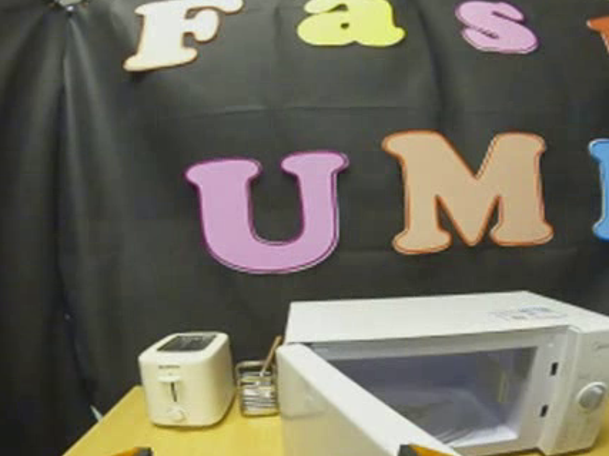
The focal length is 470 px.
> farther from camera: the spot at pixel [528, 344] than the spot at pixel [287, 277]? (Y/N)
N
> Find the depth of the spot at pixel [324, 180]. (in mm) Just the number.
865
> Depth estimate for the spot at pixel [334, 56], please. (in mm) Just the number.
868
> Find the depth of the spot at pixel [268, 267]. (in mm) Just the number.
864
